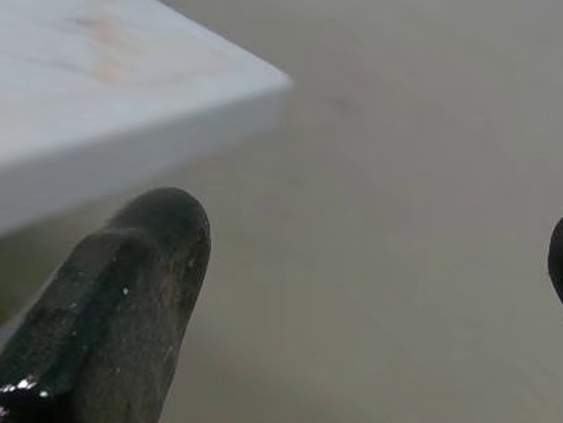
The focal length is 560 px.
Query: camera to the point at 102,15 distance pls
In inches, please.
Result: 17.3 inches
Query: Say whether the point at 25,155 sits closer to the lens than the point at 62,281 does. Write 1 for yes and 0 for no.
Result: 0
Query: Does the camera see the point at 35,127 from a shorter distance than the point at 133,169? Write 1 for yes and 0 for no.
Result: 1
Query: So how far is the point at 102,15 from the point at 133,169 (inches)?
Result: 6.5 inches
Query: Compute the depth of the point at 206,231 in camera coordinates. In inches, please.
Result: 4.1 inches
